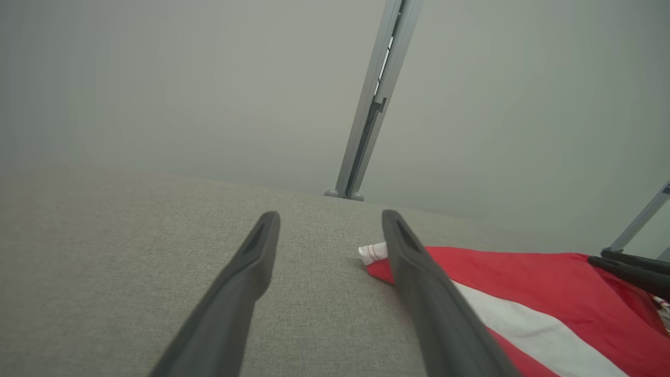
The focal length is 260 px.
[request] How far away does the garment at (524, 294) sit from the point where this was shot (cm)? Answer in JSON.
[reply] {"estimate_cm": 20.9}
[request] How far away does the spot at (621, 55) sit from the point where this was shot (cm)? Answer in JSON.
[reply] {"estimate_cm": 58.2}
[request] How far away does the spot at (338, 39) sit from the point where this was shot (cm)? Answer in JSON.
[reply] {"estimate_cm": 53.1}
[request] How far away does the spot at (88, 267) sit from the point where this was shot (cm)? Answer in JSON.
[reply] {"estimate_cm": 19.5}
